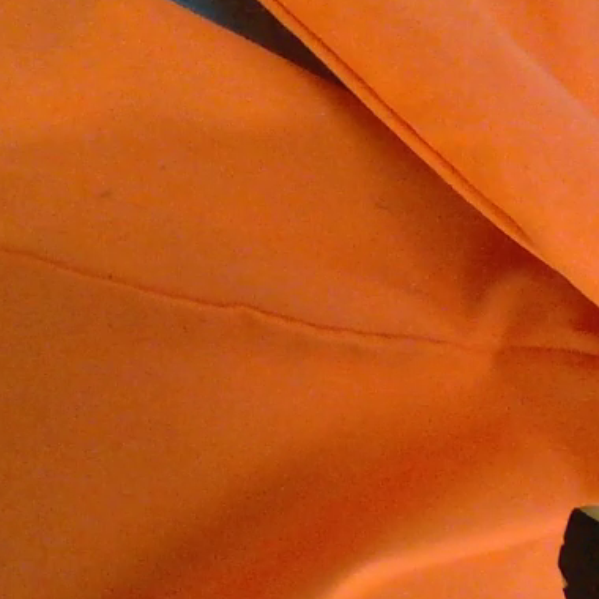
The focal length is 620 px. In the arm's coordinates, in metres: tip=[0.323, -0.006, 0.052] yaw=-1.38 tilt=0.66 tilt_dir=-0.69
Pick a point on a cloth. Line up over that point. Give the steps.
Cloth: at (249, 361)
Going straight down, the gripper lands at: (164, 479)
Gap right in the picture ≈ 0.020 m
Gap up in the picture ≈ 0.023 m
Picture right, in the arm's axes = (cos(yaw), sin(yaw)) = (cos(-1.38), sin(-1.38)) = (0.190, -0.982)
Picture up, in the arm's axes = (-sin(yaw), cos(yaw)) = (0.982, 0.190)
Move = gap right · picture right + gap up · picture up = 0.020 · (0.190, -0.982) + 0.023 · (0.982, 0.190) = (0.026, -0.015) m
Goal = tip + move = (0.323, -0.006) + (0.026, -0.015) = (0.349, -0.021) m
Length of the move = √(0.026² + (-0.015)²) = 0.030 m
Lined up to begin with (within 0.02 m)? 0.030 ≥ 0.02, so no
